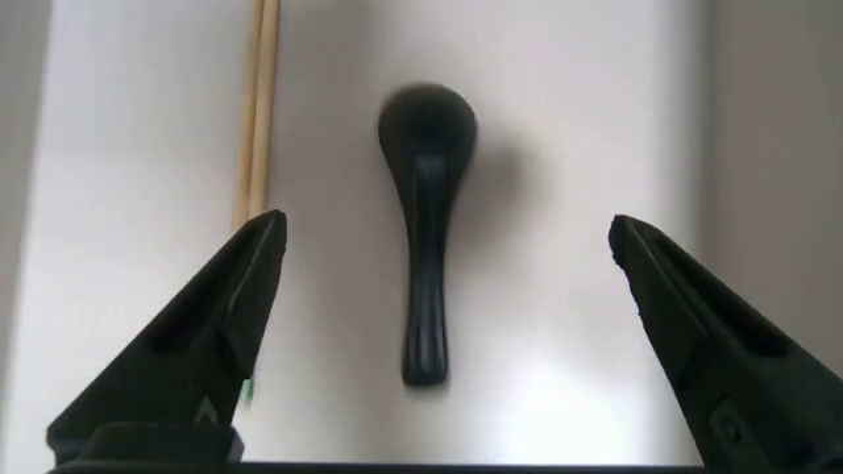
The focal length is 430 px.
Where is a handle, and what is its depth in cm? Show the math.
Position in the image: (426, 341)
Edges: (425, 156), (425, 383)
Apparent size = 383 - 156 = 227 px
Physical size: about 9.9 cm
Distance from the camera = focal length * physical size / apparent size = 430 * 9.9 / 227 = 18.8 cm
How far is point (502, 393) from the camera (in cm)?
19.7
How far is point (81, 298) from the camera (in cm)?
19.0
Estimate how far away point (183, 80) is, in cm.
20.0
